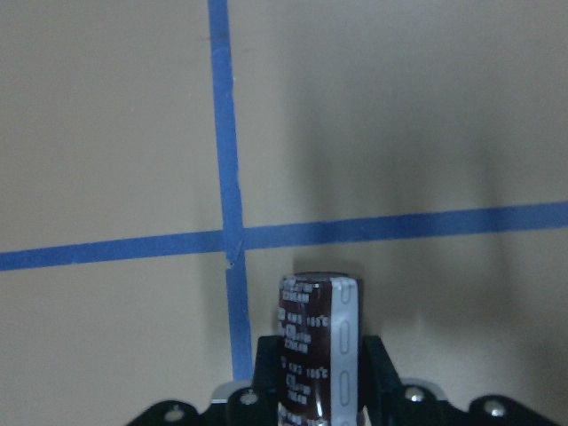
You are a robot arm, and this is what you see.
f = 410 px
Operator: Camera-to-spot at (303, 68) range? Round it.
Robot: approximately 18 centimetres
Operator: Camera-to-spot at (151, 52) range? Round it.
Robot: approximately 20 centimetres
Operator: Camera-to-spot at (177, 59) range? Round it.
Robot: approximately 20 centimetres
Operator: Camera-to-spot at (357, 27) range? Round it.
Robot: approximately 18 centimetres
